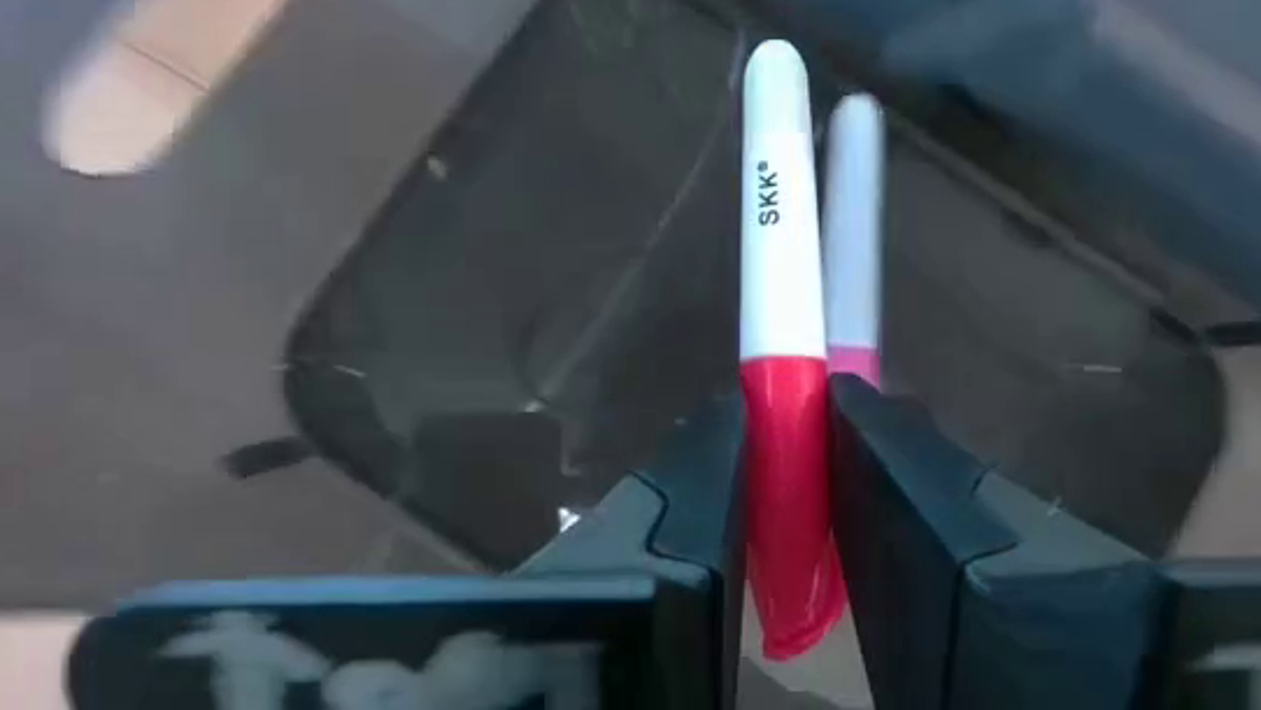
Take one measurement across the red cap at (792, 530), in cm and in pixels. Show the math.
Physical span ≈ 3.9 cm
Endpoints: (778, 360), (802, 652)
Apparent span = √((802 - 778)² + (652 - 360)²) = 293 px
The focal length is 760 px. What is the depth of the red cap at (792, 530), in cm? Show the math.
Depth = focal length × physical span / apparent span = 760 × 3.9 / 293 = 10.1 cm
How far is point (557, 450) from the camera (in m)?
0.156
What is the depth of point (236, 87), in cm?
15.8
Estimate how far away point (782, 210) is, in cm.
11.5
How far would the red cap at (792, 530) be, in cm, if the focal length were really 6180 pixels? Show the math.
Depth = focal length × physical span / apparent span = 6180 × 3.9 / 293 = 82.3 cm
